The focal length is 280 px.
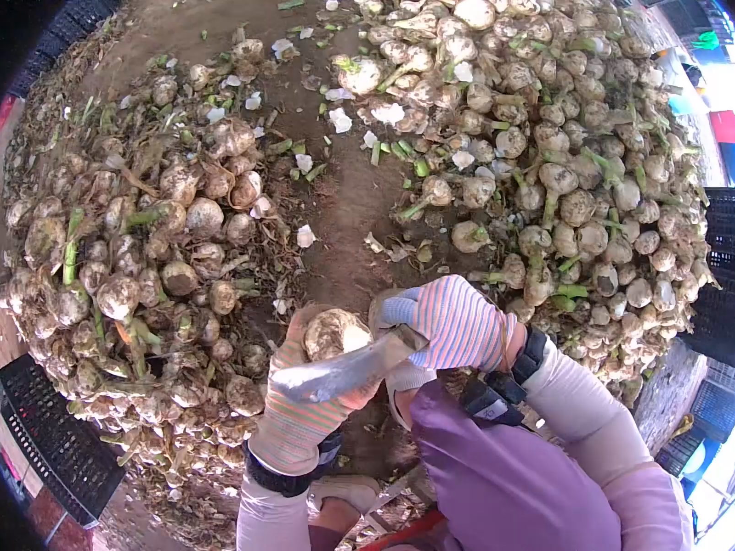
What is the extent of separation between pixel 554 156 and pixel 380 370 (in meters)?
0.377

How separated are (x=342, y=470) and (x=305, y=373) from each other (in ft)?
1.436

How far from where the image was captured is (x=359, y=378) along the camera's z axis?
18.6cm

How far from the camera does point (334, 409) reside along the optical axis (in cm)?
20.1

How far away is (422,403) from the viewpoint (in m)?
0.275

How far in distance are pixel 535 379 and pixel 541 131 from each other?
1.131 ft

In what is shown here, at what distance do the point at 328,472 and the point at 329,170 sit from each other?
55.9 centimetres

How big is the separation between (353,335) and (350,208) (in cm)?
25.5

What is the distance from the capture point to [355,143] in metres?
0.410

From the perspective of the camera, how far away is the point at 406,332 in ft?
0.751

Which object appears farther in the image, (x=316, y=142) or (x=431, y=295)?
(x=316, y=142)

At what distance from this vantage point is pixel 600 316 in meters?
0.354

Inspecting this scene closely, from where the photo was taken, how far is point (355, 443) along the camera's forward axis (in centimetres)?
46.3

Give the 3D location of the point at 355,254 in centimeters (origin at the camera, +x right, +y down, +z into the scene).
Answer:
(-1.9, -3.2, 43.0)

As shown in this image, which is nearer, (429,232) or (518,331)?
(518,331)

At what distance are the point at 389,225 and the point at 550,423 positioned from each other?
1.154 ft

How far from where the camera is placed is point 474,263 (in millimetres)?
448

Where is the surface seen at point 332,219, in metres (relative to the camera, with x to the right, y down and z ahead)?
(-0.053, -0.085, 0.421)

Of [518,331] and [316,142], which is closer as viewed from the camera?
[518,331]

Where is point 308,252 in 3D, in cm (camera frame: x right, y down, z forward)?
(-9.0, -3.5, 42.3)

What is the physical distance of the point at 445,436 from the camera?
23.3 cm
